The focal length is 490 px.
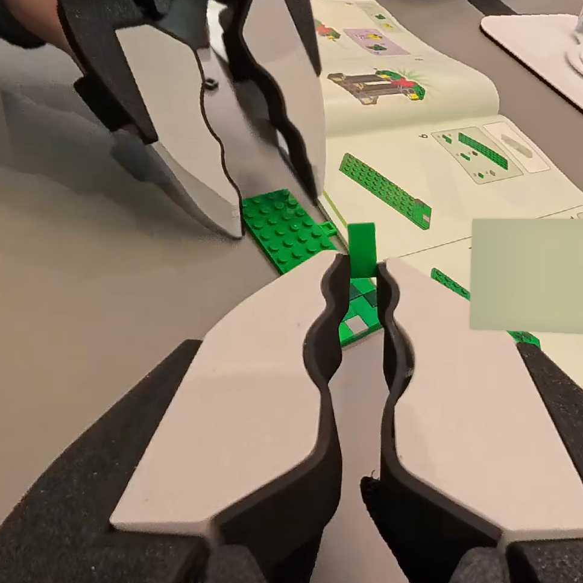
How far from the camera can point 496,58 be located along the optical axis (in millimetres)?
409

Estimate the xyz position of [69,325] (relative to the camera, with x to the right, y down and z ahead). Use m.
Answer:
(-0.083, 0.013, 0.204)

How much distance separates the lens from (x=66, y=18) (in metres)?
0.188

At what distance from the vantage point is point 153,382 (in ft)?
0.291

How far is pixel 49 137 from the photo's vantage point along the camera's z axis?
27.4cm

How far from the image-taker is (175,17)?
0.217m

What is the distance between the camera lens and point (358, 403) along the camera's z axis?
0.627 feet

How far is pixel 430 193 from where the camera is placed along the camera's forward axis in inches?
10.88

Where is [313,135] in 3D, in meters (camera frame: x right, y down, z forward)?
(0.013, -0.075, 0.234)

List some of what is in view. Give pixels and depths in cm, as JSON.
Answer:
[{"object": "green baseplate", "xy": [293, 229], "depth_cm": 24.6}, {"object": "small green tile", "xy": [361, 248], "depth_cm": 13.7}]

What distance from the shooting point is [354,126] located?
30.5cm
